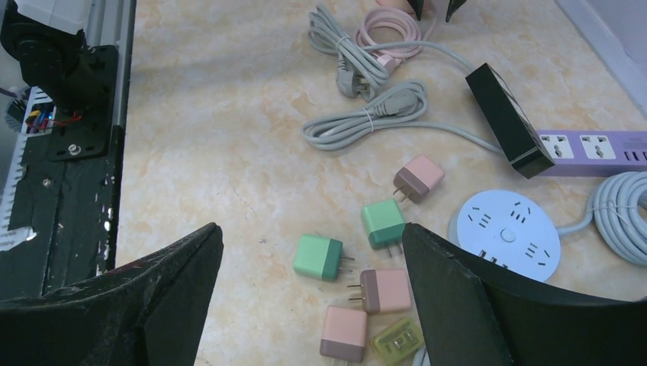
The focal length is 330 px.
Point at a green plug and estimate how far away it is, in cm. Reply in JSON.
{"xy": [383, 219], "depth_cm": 35.8}
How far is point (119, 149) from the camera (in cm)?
43.0
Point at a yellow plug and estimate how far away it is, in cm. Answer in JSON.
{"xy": [398, 341], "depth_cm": 28.8}
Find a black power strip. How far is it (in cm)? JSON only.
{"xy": [526, 154], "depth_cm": 35.4}
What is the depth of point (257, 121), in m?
0.45
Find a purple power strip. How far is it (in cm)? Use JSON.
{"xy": [589, 152], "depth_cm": 38.9}
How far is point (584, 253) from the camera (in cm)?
36.7
